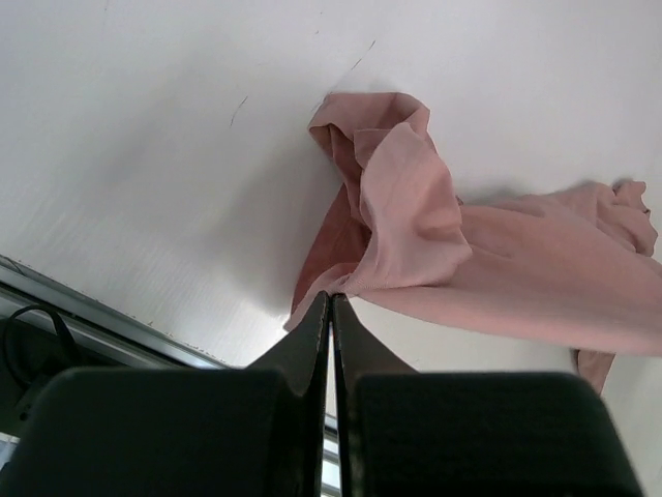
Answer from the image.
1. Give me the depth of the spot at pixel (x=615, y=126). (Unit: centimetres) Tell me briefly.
Estimated at 53 centimeters.
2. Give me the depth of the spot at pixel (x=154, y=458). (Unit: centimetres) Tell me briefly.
Estimated at 3 centimeters.
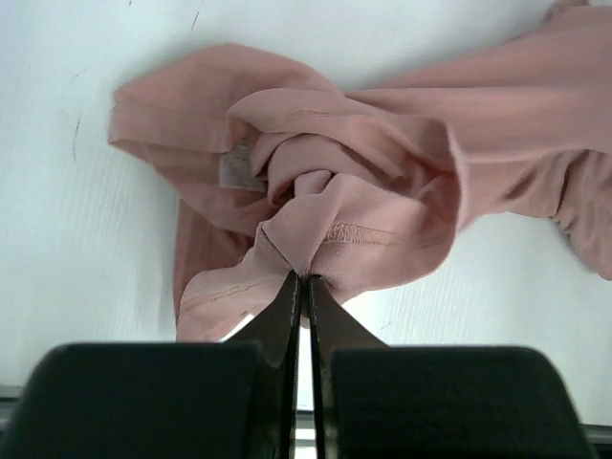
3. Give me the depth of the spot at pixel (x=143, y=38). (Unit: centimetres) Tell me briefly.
Estimated at 27 centimeters.
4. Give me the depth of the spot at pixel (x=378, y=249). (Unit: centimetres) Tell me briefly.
Estimated at 18 centimeters.
